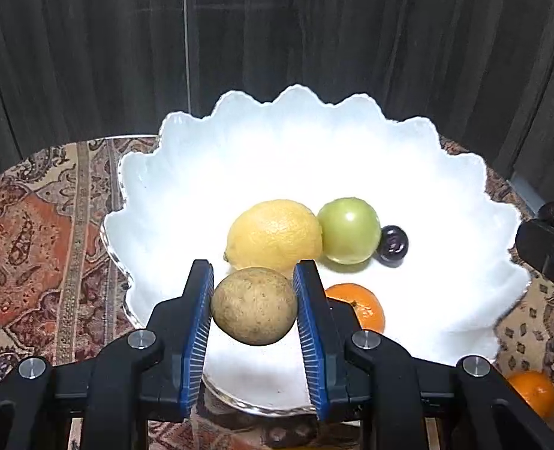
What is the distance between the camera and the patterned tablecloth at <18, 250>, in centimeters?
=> About 24.6 cm.
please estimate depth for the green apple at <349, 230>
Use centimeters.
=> About 24.3 cm.
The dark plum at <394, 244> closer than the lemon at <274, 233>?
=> No.
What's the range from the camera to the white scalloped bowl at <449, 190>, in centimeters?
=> About 28.2 cm.
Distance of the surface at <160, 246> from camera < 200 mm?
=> No.
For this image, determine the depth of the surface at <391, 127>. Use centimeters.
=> About 31.6 cm.
